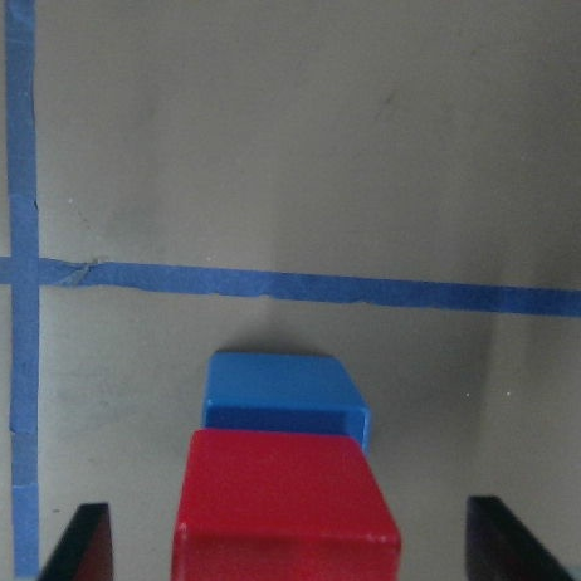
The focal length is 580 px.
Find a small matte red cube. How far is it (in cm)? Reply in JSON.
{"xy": [284, 521], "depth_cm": 13.2}
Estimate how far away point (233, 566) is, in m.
0.129
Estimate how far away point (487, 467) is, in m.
0.229
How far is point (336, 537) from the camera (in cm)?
12.8
